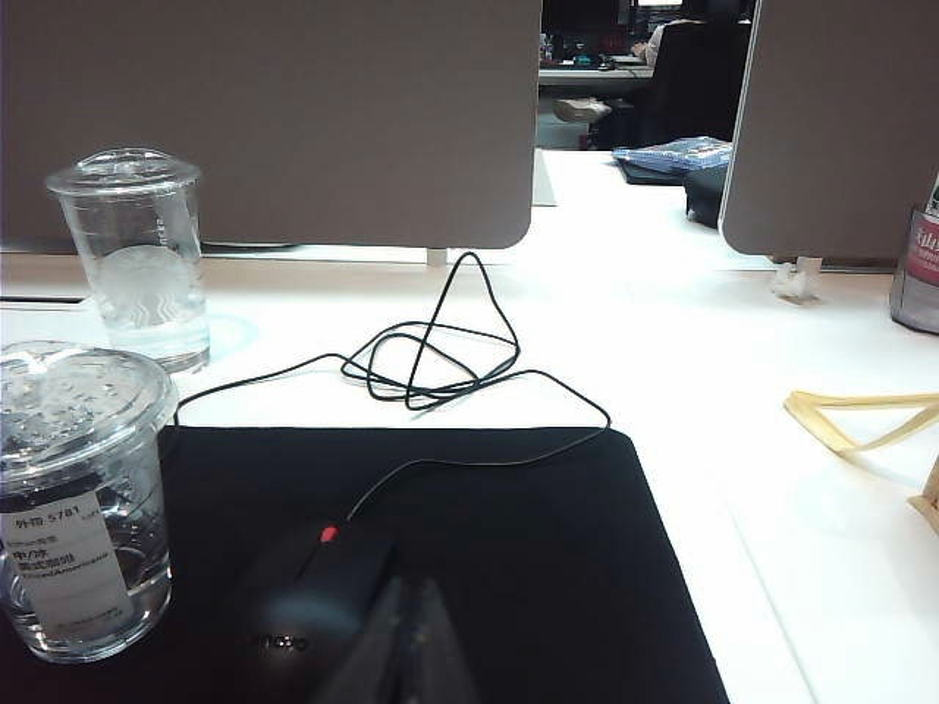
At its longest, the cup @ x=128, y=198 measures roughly 16.5 cm.
